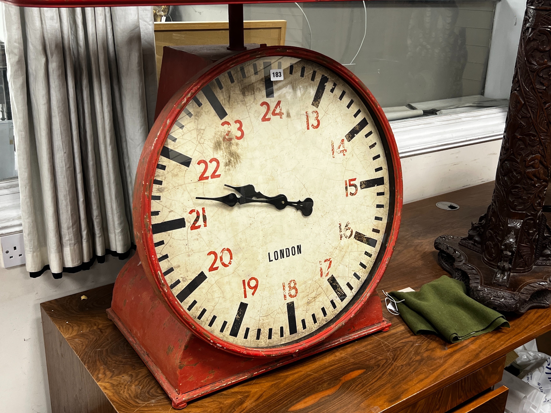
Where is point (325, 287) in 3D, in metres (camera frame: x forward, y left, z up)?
(0.96, -0.09, -0.14)

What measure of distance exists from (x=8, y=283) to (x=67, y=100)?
42 centimetres

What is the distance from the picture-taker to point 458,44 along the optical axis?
2096 mm

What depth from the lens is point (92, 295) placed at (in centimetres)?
119

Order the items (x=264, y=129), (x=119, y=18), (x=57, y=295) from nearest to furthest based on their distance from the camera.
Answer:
(x=264, y=129) → (x=119, y=18) → (x=57, y=295)

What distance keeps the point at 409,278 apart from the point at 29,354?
35.0 inches

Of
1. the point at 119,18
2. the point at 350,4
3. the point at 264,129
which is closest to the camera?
the point at 264,129

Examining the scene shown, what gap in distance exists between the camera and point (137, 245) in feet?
2.54

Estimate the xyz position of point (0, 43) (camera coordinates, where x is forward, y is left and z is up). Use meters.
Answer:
(1.08, 0.55, 0.33)

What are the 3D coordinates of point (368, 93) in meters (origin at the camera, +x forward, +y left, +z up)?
(0.92, -0.16, 0.19)

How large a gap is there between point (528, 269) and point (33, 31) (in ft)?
3.70

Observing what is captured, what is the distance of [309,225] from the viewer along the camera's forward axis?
0.92 meters

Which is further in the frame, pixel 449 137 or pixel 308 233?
pixel 449 137

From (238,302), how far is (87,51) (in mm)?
560

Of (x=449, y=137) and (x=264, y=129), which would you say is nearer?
(x=264, y=129)

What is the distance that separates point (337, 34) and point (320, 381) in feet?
3.80

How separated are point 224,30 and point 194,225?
0.63 m

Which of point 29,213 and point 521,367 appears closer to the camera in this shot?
point 29,213

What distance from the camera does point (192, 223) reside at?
0.80 meters

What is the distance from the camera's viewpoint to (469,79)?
2.17 m

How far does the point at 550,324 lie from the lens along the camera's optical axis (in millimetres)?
1127

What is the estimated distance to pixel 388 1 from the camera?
179 centimetres

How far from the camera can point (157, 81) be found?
1148mm
